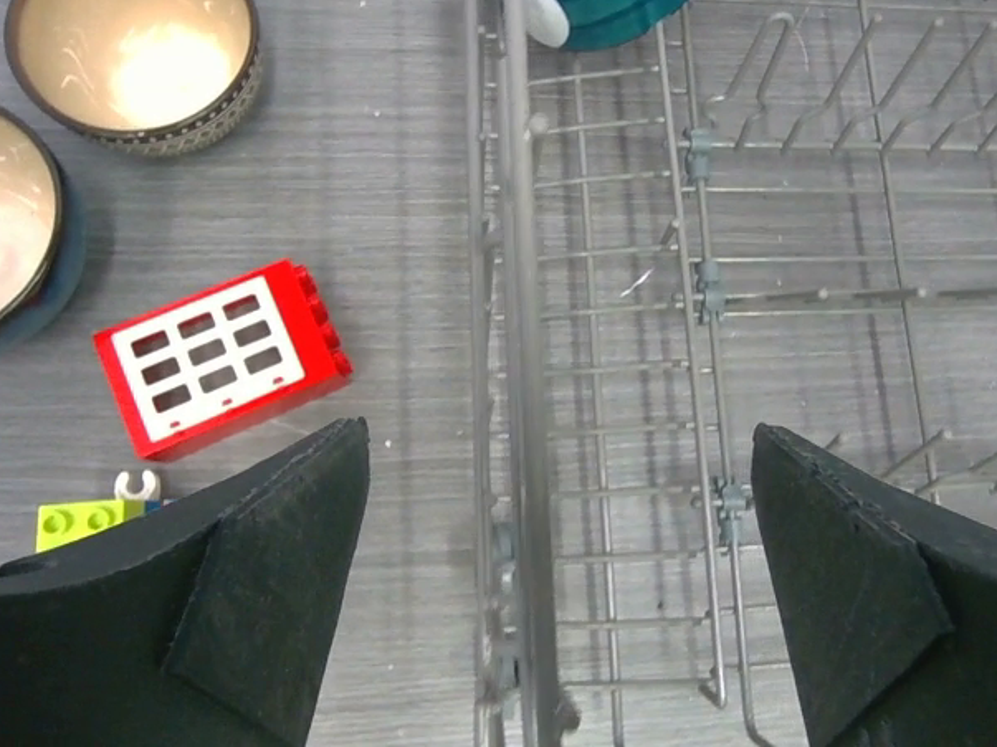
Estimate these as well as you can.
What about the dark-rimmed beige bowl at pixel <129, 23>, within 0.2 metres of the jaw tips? no
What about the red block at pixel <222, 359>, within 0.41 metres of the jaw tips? yes
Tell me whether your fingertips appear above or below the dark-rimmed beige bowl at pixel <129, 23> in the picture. below
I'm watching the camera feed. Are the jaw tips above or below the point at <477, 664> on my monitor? above
